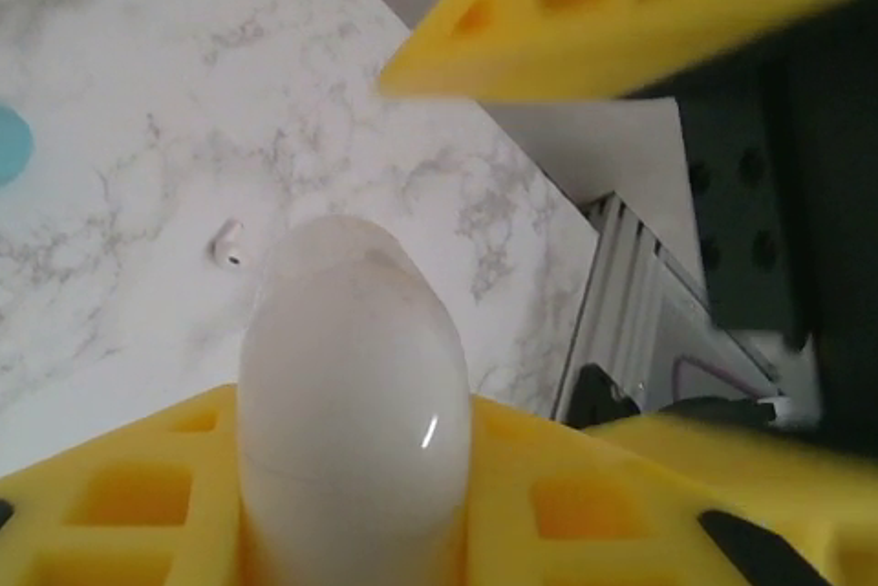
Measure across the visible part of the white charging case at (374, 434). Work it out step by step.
True size ≈ 2.0 cm
Edge pixels: (238, 434), (471, 434)
Apparent size = 471 - 238 = 233 px
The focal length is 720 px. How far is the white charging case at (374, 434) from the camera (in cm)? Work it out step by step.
Distance from the camera = focal length · true size / apparent size = 720 · 2.0 / 233 = 6.2 cm
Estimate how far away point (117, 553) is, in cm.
5.4
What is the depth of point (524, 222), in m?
0.614
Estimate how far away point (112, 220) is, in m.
0.387
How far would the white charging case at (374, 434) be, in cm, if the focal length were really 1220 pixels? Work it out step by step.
Distance from the camera = focal length · true size / apparent size = 1220 · 2.0 / 233 = 10.5 cm
